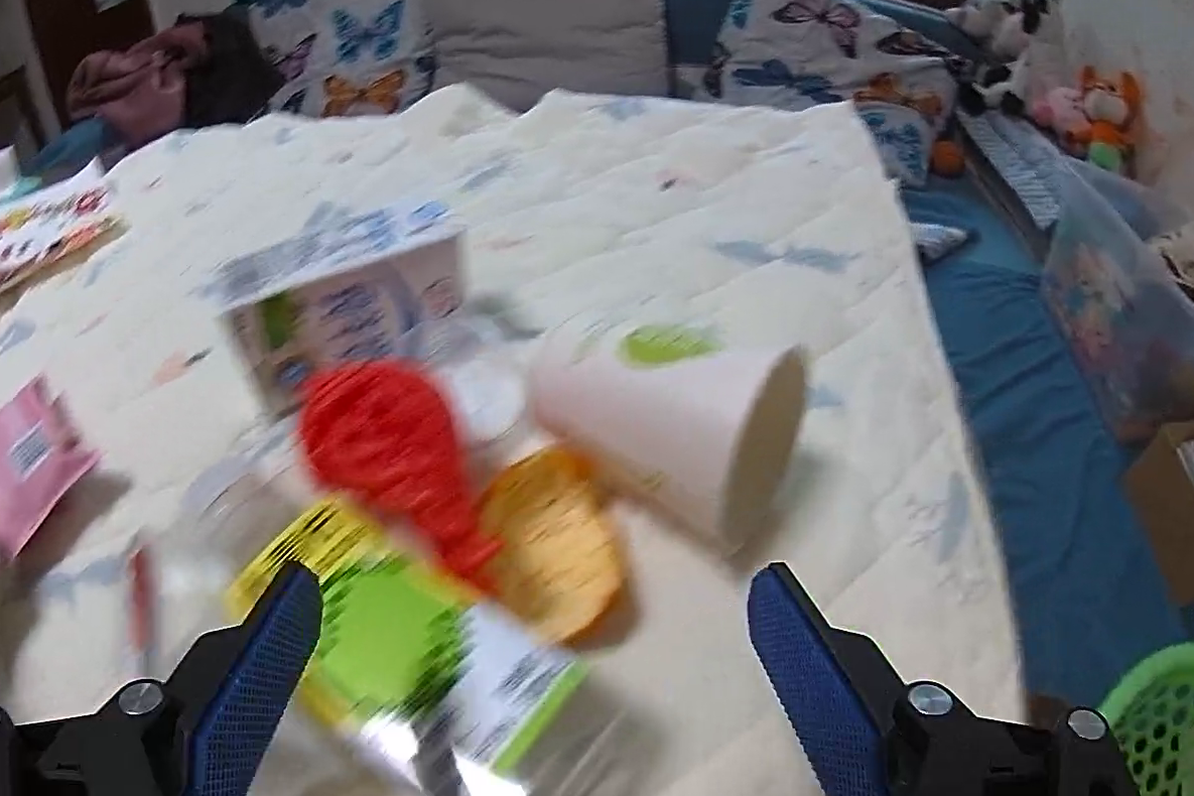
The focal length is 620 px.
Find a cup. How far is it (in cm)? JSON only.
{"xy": [682, 419], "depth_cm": 17.7}
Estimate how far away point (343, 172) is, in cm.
45.1
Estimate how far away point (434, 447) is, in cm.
18.6
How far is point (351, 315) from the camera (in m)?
0.254
